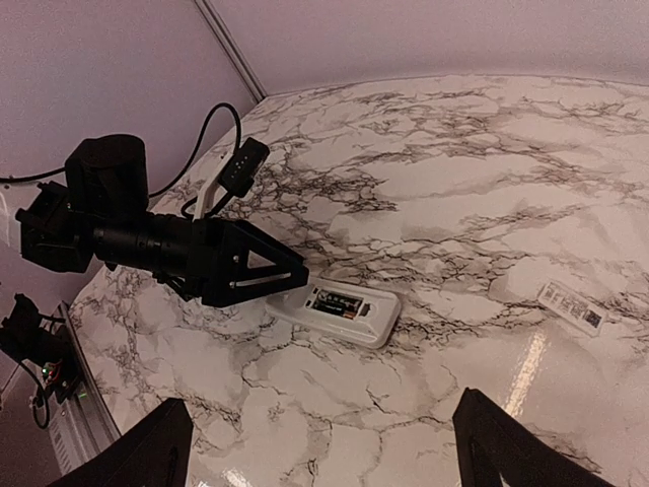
Input: Estimate the distance from the camera to pixel (x=395, y=44).
(A) 120 mm (B) 263 mm (C) 1255 mm (D) 574 mm
Output: D
Input: Estimate the distance from the camera to pixel (x=387, y=229).
(A) 90 mm (B) 179 mm (C) 355 mm
Output: C
Input: Estimate the distance from the camera to pixel (x=376, y=58).
(A) 203 mm (B) 624 mm (C) 116 mm (D) 356 mm
Output: B
Input: Estimate the distance from the camera to pixel (x=69, y=426).
(A) 174 mm (B) 360 mm
Output: B
Input: Estimate the distance from the camera to pixel (x=239, y=156).
(A) 116 mm (B) 298 mm (C) 72 mm (D) 186 mm
Output: B
